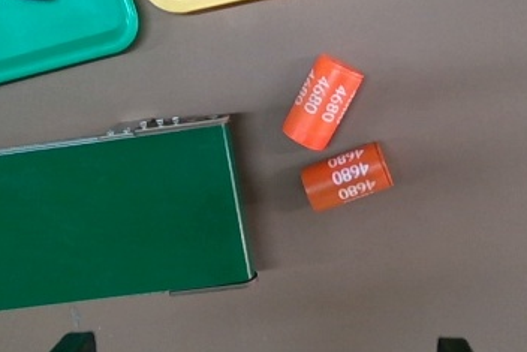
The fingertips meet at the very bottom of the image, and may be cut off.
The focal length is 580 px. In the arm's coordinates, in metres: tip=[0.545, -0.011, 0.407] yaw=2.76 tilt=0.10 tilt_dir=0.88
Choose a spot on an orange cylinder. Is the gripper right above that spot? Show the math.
Orange cylinder: at (355, 174)
Spot straight below the gripper: (307, 116)
Offset right in the image ≈ 0.044 m
Offset up in the image ≈ -0.056 m
Image right, in the arm's axes = (cos(yaw), sin(yaw)) = (cos(2.76), sin(2.76)) = (-0.928, 0.372)
Image up, in the arm's axes = (-sin(yaw), cos(yaw)) = (-0.372, -0.928)
Move = offset right · image right + offset up · image up = 0.044 · (-0.928, 0.372) + (-0.056) · (-0.372, -0.928) = (-0.020, 0.068) m
Goal = tip + move = (0.545, -0.011) + (-0.020, 0.068) = (0.525, 0.057) m
Distance to move = √((-0.020)² + 0.068²) = 0.071 m
Lined up (within 0.02 m)? 0.071 ≥ 0.02, so no
